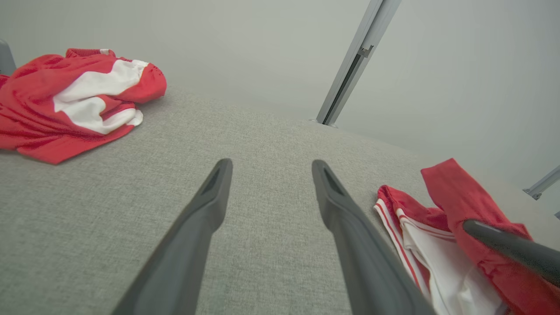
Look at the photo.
[INFO] pixel (250, 43) depth (from camera): 59.6 centimeters.
[INFO] pixel (173, 106) distance from lens: 30.4 centimeters.
[INFO] pixel (192, 15) to pixel (250, 43) straight line: 16.5 centimeters.
